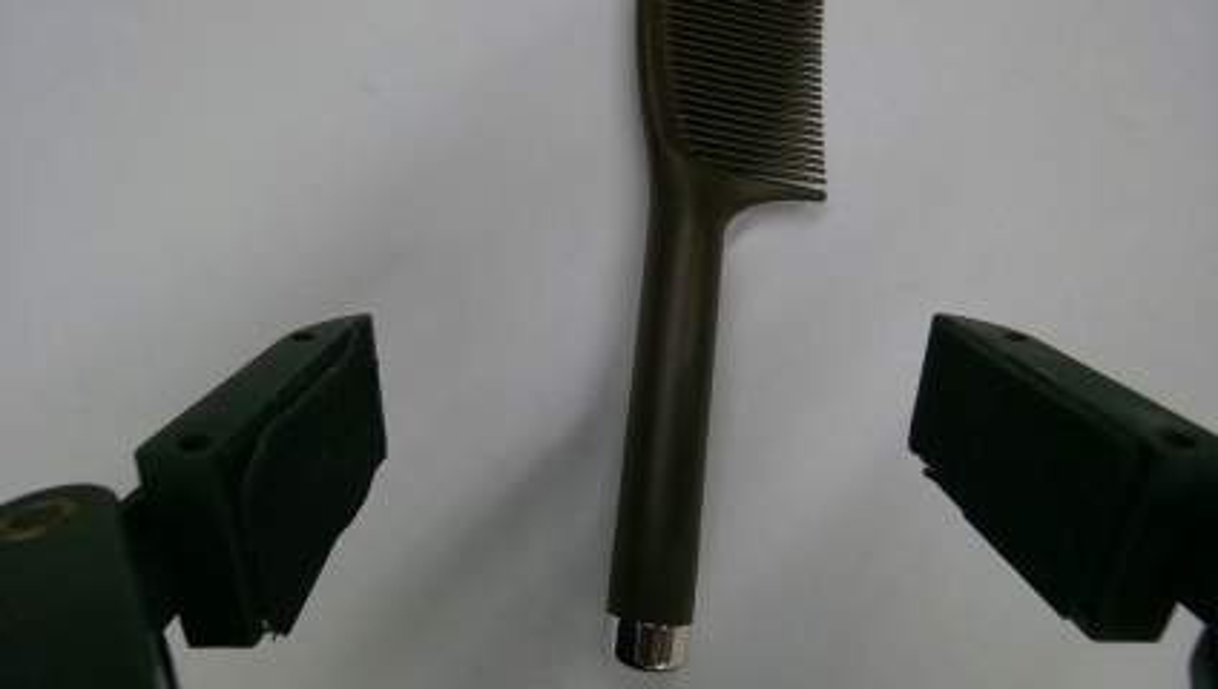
The dark brush handle — real length? No need to be exact. Answer in a sentence. Lengthwise, the dark brush handle comes in at around 4 in.
Depth estimate for the dark brush handle, please. No need to be exact. Answer in a sentence. Seen from the camera, the dark brush handle lies at a depth of 5 in.
